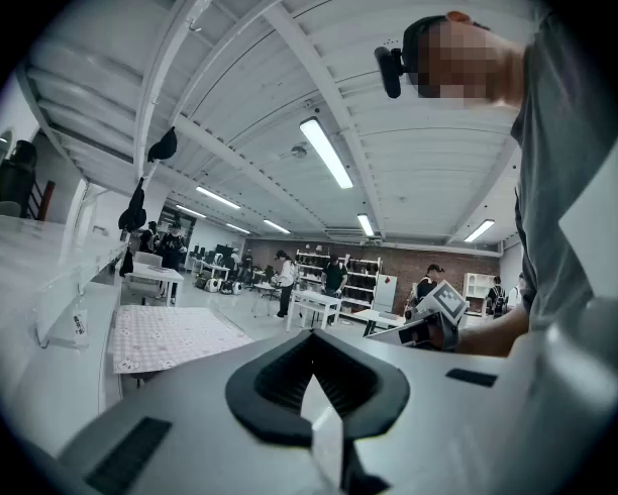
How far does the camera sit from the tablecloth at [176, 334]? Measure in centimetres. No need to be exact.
59 cm
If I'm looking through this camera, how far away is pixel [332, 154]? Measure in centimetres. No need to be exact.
166 cm
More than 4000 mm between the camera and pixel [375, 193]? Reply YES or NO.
NO
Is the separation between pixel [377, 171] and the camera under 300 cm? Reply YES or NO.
YES
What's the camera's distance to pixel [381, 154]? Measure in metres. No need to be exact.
1.85 m
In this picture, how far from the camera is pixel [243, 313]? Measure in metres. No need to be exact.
2.97 m
